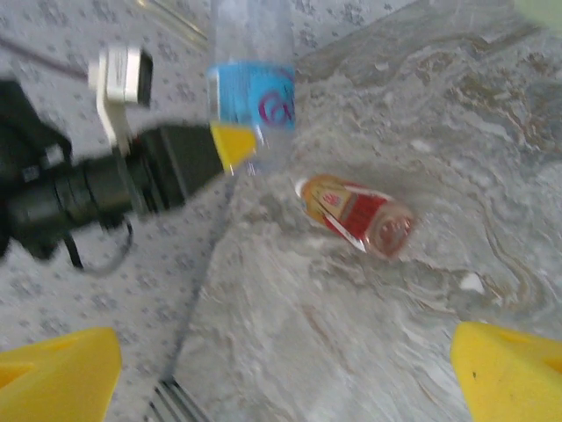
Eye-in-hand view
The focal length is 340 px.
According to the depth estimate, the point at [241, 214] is 70cm from the camera.
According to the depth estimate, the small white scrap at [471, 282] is 32cm from the camera.
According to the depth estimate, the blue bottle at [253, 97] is 26cm from the camera.
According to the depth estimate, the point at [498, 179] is 34cm from the camera.
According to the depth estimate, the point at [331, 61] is 64cm from the camera.
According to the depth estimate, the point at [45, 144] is 26cm from the camera.
